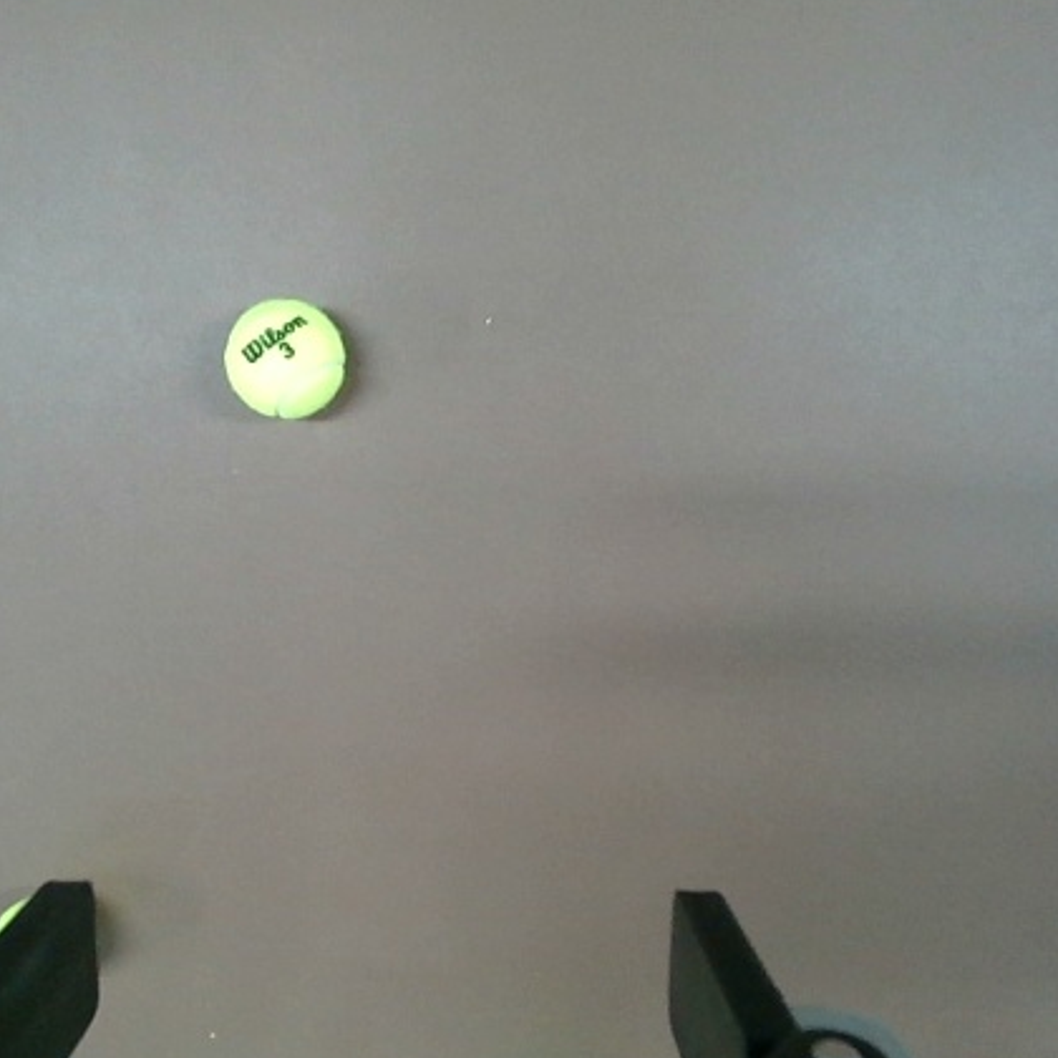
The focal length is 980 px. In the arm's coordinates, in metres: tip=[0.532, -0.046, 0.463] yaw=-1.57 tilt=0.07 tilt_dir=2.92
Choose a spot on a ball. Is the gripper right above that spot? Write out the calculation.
Ball: pixel (283, 348)
Where the gripper would land: (441, 560)
Offset right in the picture ≈ -0.083 m
Offset up in the picture ≈ 0.130 m
Picture right, in the arm's axes = (cos(yaw), sin(yaw)) = (cos(-1.57), sin(-1.57)) = (0.001, -1.000)
Picture up, in the arm's axes = (-sin(yaw), cos(yaw)) = (1.000, 0.001)
Move = offset right × picture right + offset up × picture up = -0.083 × (0.001, -1.000) + 0.130 × (1.000, 0.001) = (0.130, 0.083) m
New position = tip + move = (0.532, -0.046) + (0.130, 0.083) = (0.662, 0.037) m
Distance to move = √(0.130² + 0.083²) = 0.154 m
Lined up (within 0.02 m)? 0.154 ≥ 0.02, so no
